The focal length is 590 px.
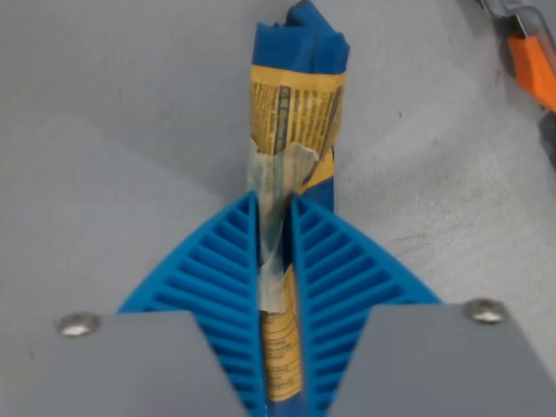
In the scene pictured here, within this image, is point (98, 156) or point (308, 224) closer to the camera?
point (308, 224)

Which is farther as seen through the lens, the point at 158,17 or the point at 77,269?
the point at 77,269

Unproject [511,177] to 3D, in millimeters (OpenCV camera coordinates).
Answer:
(85, -11, 220)

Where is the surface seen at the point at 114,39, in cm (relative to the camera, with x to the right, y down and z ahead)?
(-5.3, -5.5, 19.5)

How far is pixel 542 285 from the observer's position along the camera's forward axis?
240 millimetres

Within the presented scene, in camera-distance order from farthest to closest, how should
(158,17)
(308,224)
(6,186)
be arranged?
(6,186), (158,17), (308,224)

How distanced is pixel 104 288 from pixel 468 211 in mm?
144

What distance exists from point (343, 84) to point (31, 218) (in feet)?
0.420

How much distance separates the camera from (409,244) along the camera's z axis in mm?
231

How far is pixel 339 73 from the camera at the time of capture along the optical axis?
0.165 metres

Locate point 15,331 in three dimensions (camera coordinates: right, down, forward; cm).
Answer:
(-10.6, 5.0, 24.2)

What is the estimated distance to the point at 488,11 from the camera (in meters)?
0.180

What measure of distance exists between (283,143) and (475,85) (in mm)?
77

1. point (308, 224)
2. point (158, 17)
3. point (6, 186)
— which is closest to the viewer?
point (308, 224)

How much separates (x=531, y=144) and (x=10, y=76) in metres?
0.182

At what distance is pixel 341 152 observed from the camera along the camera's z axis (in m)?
0.214

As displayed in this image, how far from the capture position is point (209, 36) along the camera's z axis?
196 millimetres

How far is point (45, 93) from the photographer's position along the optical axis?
0.664 ft

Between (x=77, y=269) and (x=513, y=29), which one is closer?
(x=513, y=29)

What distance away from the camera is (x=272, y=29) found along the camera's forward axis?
168 mm

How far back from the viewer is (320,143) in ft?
0.581

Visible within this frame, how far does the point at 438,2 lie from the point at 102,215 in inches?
5.46

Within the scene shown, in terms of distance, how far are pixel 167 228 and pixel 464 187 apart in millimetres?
112
